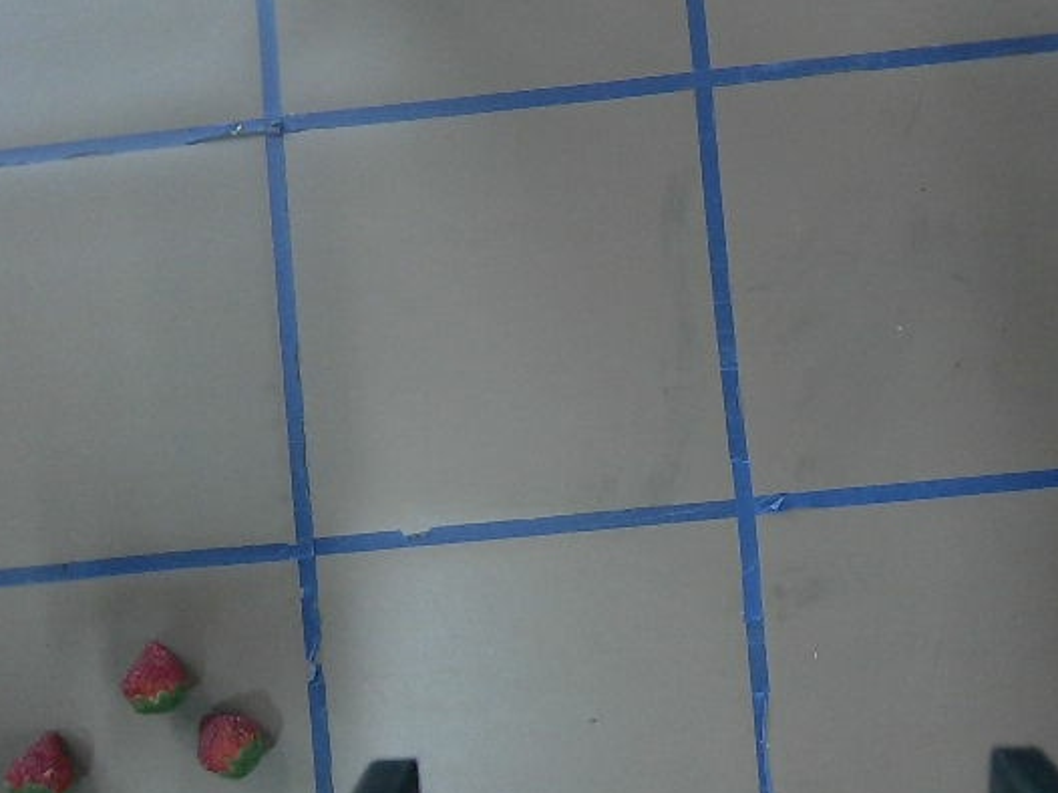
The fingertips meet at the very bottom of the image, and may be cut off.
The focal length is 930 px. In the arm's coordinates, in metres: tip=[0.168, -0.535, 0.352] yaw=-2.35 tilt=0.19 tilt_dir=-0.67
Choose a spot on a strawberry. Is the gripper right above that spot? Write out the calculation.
Strawberry: at (157, 681)
Spot straight below the gripper: (673, 596)
Offset right in the picture ≈ -0.271 m
Offset up in the picture ≈ -0.037 m
Picture right, in the arm's axes = (cos(yaw), sin(yaw)) = (cos(-2.35), sin(-2.35)) = (-0.703, -0.711)
Picture up, in the arm's axes = (-sin(yaw), cos(yaw)) = (0.711, -0.703)
Move = offset right × picture right + offset up × picture up = -0.271 × (-0.703, -0.711) + (-0.037) × (0.711, -0.703) = (0.164, 0.219) m
Goal = tip + move = (0.168, -0.535) + (0.164, 0.219) = (0.332, -0.316) m
Length of the move = √(0.164² + 0.219²) = 0.274 m
Lined up (within 0.02 m)? 0.274 ≥ 0.02, so no
